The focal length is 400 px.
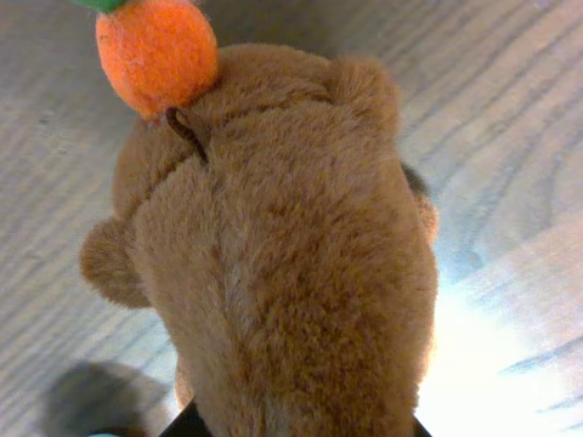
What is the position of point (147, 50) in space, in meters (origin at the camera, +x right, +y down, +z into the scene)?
(-0.029, -0.033, 0.078)

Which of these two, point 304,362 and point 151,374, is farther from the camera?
point 151,374

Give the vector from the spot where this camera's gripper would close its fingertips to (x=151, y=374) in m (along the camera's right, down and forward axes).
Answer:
(-0.057, 0.027, 0.061)

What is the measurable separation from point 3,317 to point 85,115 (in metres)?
0.09

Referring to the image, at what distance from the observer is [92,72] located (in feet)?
0.40

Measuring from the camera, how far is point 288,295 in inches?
2.57

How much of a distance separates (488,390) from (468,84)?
0.12 metres

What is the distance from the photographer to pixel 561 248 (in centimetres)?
14.0

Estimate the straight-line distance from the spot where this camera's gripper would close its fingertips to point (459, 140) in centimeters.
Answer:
8.7

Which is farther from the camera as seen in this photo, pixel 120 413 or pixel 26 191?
pixel 120 413

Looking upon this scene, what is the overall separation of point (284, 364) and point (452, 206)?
9.6cm

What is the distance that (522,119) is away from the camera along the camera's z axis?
0.12 metres

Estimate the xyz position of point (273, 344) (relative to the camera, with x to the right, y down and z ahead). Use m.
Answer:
(-0.003, 0.020, 0.063)

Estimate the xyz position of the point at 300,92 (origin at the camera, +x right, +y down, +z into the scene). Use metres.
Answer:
(0.002, -0.026, 0.082)

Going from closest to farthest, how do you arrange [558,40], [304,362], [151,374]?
[304,362] → [558,40] → [151,374]

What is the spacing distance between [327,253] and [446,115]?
0.266ft

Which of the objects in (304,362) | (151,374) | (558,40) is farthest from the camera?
(151,374)

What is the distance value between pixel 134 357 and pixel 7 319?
1.91 inches

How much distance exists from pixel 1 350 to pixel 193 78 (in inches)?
5.55

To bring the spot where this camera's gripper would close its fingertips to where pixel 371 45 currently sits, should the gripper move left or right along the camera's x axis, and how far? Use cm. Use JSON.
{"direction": "right", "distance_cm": 2.3}

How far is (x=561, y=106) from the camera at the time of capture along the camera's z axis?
124mm

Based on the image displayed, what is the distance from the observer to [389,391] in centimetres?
6.3

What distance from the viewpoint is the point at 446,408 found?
163 millimetres

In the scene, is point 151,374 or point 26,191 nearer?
point 26,191

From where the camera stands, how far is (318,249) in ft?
0.22

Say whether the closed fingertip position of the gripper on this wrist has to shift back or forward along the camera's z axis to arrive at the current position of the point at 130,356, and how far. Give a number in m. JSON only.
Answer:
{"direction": "forward", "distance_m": 0.059}

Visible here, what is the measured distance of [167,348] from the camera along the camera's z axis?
152 mm
